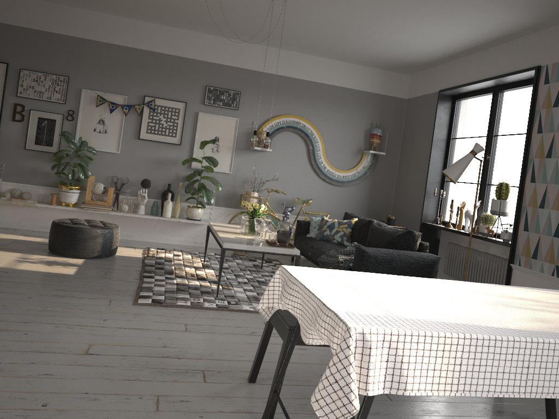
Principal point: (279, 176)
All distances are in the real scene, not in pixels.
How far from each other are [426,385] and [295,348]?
2064 mm

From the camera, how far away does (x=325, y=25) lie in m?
5.73

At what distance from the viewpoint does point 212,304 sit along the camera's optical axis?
4.04m

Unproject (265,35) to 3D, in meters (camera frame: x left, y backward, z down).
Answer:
(0.19, -6.46, -1.89)

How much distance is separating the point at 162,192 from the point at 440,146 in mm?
3865

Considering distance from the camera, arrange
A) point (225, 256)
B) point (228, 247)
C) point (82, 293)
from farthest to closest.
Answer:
point (225, 256) > point (228, 247) > point (82, 293)

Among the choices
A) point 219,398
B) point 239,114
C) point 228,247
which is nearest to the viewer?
point 219,398

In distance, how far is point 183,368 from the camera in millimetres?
2760

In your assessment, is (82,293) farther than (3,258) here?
No

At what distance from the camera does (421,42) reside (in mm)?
5856

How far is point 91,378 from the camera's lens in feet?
8.17

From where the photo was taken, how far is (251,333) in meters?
3.52

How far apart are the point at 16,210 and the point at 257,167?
3261 millimetres

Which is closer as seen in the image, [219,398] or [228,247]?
[219,398]

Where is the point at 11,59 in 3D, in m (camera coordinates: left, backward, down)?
(3.48, -6.26, -1.51)

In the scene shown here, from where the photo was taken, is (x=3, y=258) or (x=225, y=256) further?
(x=225, y=256)

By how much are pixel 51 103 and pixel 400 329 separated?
244 inches

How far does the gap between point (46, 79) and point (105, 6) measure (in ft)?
4.08

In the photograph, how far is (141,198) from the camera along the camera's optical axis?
6.51 meters

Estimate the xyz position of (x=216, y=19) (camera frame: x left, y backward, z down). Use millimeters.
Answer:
(795, -6087, -1975)

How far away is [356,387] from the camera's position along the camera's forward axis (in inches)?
50.9

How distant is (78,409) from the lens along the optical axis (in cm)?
217

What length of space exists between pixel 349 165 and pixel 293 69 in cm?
167
